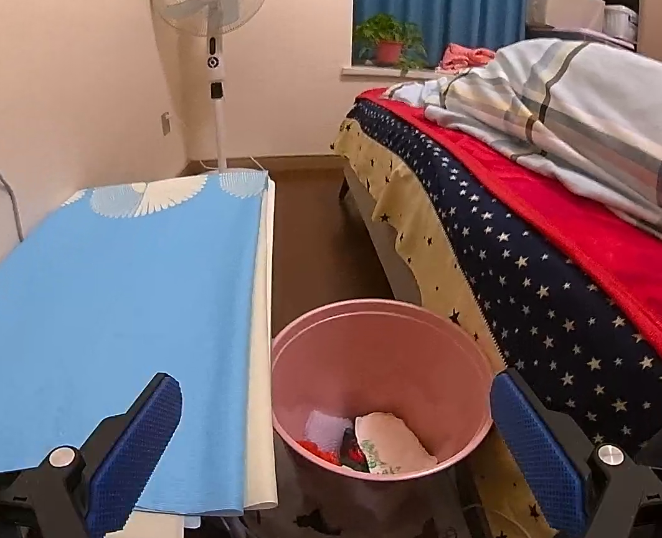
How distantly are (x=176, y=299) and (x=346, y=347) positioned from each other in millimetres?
224

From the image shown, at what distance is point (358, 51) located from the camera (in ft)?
5.711

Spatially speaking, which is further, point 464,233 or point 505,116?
point 505,116

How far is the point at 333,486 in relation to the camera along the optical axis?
0.322m

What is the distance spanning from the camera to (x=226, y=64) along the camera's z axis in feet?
4.816

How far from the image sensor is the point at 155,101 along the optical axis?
1224mm

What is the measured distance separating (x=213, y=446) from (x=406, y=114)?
0.721 m

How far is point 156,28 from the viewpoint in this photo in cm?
111.9

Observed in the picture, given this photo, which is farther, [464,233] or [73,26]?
[73,26]

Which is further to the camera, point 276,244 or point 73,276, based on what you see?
point 276,244

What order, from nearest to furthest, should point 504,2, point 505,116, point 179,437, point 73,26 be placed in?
point 179,437
point 505,116
point 73,26
point 504,2

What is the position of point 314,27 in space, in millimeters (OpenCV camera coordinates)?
(-73, -1060, 1438)

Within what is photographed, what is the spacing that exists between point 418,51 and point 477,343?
1.926 metres

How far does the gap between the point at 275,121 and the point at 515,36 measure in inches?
68.76

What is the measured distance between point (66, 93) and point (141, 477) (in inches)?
35.11

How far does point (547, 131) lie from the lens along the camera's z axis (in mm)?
422

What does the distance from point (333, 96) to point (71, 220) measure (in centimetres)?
134.0

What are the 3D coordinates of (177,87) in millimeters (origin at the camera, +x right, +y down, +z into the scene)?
(-676, -798, 1453)

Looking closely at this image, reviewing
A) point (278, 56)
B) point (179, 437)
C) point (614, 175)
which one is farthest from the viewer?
point (278, 56)

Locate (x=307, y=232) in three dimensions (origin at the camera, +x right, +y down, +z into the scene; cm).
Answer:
(-8.1, -12.5, 131.2)

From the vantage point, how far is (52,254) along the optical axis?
1.644ft

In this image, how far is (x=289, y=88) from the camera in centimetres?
158.1

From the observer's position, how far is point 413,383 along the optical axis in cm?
50.5
